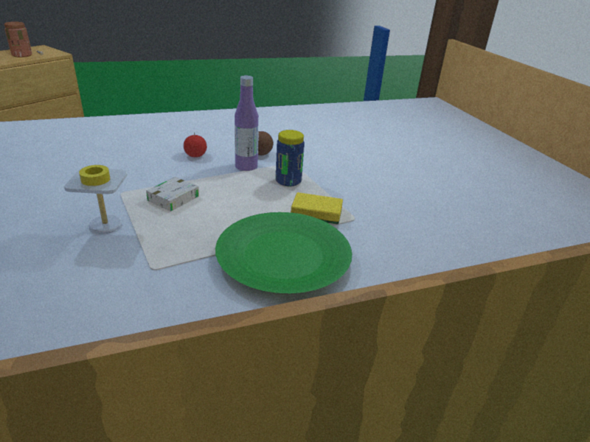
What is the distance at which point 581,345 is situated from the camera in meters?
0.725

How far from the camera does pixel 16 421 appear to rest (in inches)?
16.13

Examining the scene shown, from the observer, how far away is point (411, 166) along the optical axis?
1261 mm

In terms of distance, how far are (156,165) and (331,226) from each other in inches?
20.36

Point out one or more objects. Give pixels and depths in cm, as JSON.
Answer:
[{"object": "box", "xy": [172, 194], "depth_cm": 99.6}, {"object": "bottle", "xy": [246, 128], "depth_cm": 111.1}, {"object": "ball", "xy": [265, 143], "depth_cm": 122.2}]

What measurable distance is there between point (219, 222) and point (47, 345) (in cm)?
40.1

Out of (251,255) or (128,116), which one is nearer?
(251,255)

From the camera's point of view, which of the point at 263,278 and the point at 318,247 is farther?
the point at 318,247

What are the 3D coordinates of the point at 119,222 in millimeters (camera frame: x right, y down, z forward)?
(-359, 4, 928)

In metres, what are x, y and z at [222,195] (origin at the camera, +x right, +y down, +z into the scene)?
(-0.169, -0.059, 1.058)

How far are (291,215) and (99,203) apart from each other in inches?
15.17

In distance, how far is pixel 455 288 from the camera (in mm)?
528

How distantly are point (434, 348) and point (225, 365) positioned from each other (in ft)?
0.907

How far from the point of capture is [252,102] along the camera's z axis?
1.098m

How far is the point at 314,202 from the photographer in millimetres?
1002

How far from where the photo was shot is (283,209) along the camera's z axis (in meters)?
1.021

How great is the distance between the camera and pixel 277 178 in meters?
1.111

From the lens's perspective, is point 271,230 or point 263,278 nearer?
point 263,278
